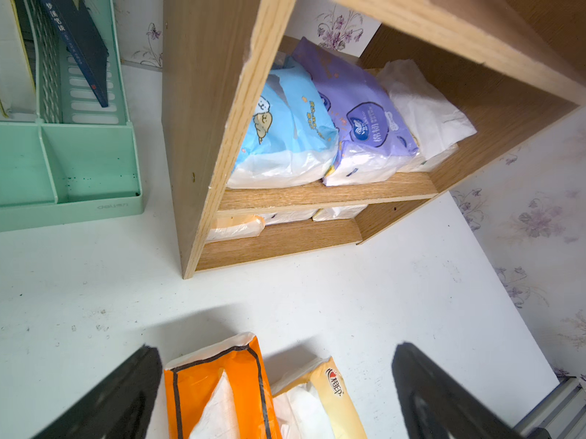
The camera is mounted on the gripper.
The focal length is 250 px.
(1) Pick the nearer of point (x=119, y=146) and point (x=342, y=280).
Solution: point (x=119, y=146)
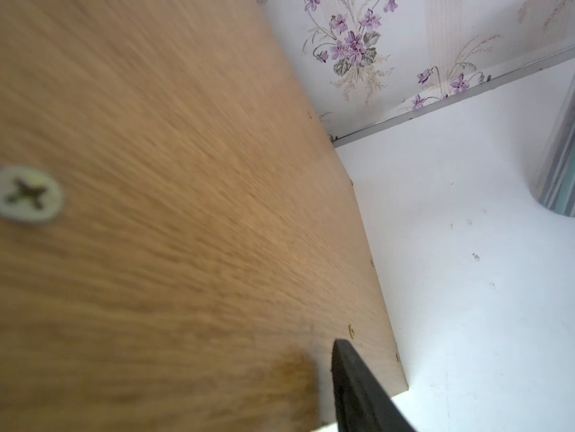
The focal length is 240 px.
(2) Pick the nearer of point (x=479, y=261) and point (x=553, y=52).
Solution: point (x=479, y=261)
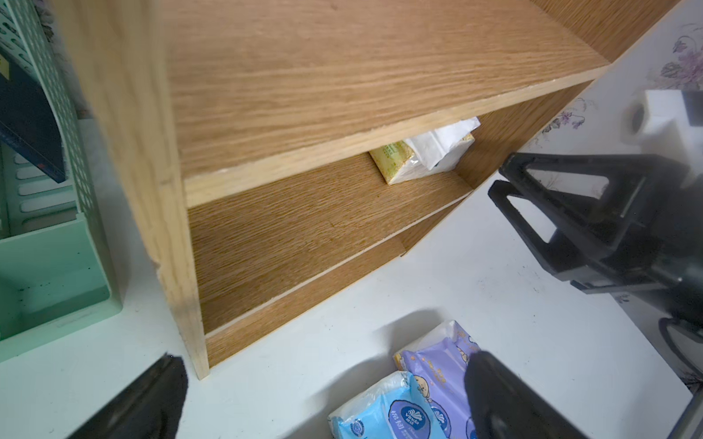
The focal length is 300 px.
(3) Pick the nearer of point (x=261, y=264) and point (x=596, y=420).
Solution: point (x=261, y=264)
